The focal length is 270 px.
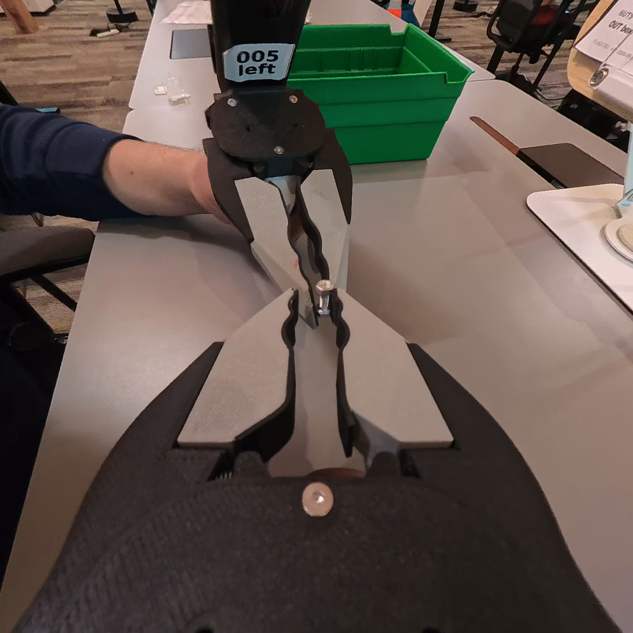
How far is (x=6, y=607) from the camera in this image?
0.142 m

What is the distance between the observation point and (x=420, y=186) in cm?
35.8

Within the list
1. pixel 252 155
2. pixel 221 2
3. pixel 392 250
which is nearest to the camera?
pixel 221 2

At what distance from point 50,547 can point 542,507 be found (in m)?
0.245

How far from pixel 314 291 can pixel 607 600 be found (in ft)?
0.879

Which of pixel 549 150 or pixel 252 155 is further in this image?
pixel 549 150

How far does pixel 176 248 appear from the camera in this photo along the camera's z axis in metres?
0.289

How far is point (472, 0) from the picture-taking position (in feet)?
13.531

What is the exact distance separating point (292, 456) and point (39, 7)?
21.920 ft

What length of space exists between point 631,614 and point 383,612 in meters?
0.229

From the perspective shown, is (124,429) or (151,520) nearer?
(151,520)

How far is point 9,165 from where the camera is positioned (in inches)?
10.14

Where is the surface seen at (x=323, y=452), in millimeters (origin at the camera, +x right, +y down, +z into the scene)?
(5, 94, 185)

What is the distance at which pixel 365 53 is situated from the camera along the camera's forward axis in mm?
427

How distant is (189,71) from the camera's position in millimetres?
573

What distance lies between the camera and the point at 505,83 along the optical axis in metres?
0.568

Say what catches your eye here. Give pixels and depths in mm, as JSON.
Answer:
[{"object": "bolt", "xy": [324, 297], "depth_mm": 153}, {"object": "green bin", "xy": [383, 103], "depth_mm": 314}, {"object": "stand", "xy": [575, 219], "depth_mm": 320}]

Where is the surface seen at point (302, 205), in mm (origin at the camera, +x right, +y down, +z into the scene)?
(-9, -71, 170)
